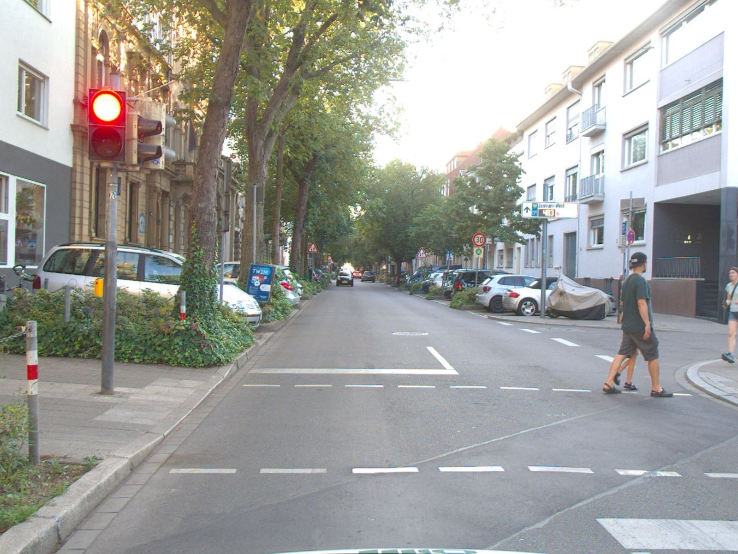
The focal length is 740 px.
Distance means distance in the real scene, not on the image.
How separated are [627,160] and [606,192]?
86.6 inches

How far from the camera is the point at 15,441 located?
5068mm

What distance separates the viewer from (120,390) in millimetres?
8633

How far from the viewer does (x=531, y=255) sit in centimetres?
4704

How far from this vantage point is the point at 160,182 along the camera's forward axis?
1238 inches

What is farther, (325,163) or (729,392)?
(325,163)

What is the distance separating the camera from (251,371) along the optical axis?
436 inches

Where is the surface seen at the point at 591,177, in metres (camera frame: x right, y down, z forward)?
(10.27, -4.35, 34.27)

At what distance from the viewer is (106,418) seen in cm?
722

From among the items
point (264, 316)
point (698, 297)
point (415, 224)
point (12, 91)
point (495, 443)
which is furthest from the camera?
point (415, 224)

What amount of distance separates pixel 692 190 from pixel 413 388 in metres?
19.2

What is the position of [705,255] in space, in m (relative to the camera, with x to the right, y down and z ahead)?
(12.84, -0.79, 28.23)

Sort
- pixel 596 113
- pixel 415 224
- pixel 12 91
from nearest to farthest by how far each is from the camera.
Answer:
1. pixel 12 91
2. pixel 596 113
3. pixel 415 224

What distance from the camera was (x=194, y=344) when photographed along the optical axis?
35.2ft

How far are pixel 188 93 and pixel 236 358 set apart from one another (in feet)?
13.5

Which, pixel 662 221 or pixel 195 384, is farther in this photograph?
pixel 662 221

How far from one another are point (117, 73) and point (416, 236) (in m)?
46.0

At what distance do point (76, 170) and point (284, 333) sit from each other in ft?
30.7

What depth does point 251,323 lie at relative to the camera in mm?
13960

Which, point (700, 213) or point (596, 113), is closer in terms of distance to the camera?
point (700, 213)

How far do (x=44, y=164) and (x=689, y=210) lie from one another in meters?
22.4

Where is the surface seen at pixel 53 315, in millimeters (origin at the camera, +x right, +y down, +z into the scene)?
(-4935, 567, 11718)

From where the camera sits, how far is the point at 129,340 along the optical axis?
425 inches
